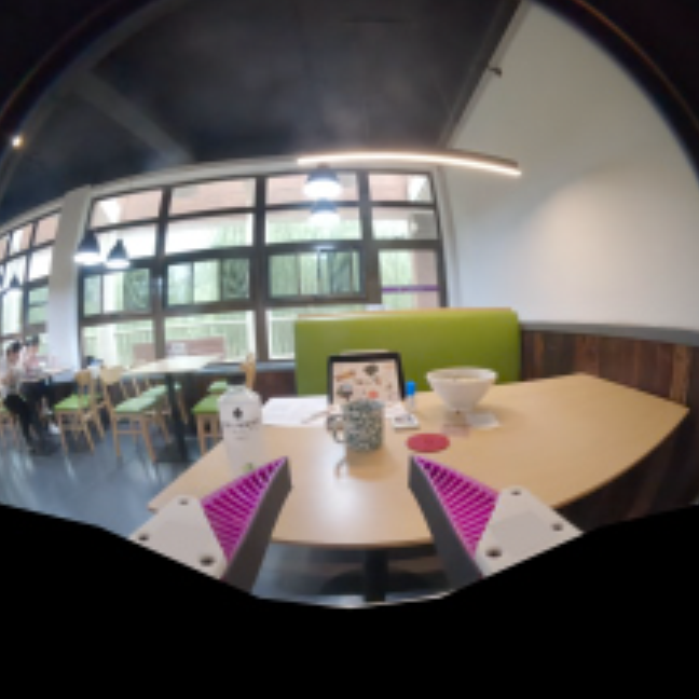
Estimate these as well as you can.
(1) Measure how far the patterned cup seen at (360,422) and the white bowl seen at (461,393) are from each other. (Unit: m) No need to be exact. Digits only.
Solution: 0.3
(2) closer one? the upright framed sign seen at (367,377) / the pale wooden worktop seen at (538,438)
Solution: pale wooden worktop
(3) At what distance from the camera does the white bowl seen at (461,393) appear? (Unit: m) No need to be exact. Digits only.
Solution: 0.7
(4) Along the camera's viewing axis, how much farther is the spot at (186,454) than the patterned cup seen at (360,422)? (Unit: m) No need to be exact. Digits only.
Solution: 1.6
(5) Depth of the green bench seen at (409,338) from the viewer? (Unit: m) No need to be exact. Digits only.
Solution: 1.6
